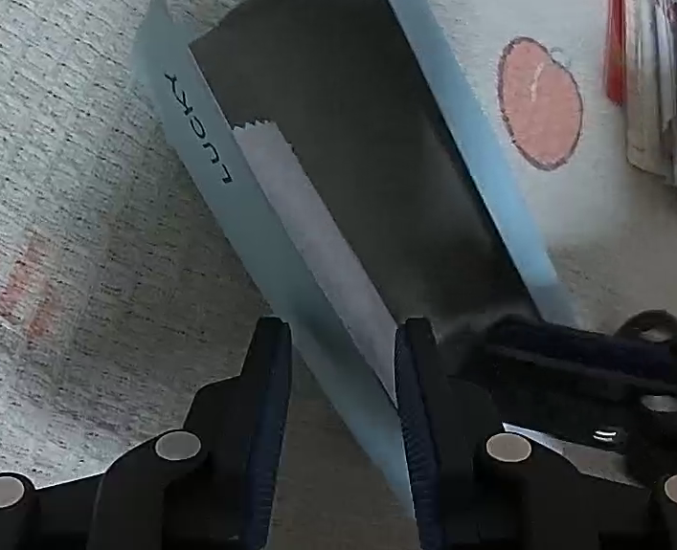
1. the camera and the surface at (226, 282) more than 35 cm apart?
no
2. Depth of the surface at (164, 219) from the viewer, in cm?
14.8
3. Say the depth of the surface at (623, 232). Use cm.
26.4
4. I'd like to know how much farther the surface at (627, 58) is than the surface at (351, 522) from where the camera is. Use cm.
8.8
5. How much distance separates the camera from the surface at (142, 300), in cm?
14.5
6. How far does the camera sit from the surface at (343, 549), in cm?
17.6
